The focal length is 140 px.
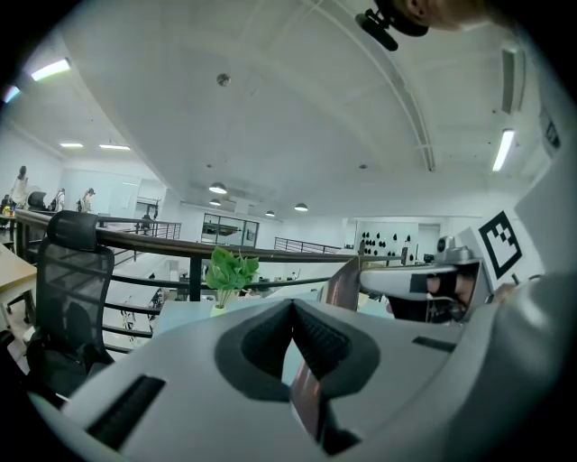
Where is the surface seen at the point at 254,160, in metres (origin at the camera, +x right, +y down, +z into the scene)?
(-1.068, -2.233, 3.872)

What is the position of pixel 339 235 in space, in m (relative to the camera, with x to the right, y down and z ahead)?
(2.027, 0.174, 5.243)

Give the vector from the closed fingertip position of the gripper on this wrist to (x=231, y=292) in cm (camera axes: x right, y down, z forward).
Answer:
(-17.9, 12.8, 25.4)

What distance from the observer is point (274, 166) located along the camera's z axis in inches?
163.94

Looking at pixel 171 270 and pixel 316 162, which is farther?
pixel 171 270

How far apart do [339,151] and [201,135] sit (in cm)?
359.4

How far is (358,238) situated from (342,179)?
2923 mm

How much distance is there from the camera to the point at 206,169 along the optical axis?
4.268 metres

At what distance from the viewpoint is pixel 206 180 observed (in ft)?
16.885

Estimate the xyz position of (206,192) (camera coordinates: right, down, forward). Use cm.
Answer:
(-396.6, -186.9, 576.4)

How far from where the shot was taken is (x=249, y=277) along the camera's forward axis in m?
0.379

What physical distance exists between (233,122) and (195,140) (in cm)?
135.7

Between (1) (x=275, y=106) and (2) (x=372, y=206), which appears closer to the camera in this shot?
(1) (x=275, y=106)

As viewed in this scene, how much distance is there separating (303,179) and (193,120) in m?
3.806

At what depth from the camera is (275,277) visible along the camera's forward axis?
6914 mm

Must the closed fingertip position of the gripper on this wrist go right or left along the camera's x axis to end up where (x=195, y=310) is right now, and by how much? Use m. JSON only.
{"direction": "left", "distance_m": 0.391}

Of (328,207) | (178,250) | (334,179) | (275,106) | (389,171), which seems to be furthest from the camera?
(328,207)

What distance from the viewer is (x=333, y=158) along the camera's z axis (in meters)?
3.413

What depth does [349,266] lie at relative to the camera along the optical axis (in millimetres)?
166

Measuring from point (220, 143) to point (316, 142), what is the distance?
254.4 centimetres

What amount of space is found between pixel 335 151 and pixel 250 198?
194.92 inches

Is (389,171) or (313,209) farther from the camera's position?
(313,209)

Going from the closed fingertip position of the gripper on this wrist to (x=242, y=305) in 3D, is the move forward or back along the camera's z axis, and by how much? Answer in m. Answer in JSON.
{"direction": "forward", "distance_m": 0.475}

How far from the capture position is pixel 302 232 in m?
6.759

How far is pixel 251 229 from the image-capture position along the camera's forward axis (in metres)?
7.177

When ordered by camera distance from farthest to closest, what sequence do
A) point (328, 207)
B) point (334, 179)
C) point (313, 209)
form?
point (313, 209)
point (328, 207)
point (334, 179)

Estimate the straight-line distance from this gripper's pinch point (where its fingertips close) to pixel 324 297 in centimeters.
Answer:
8.9
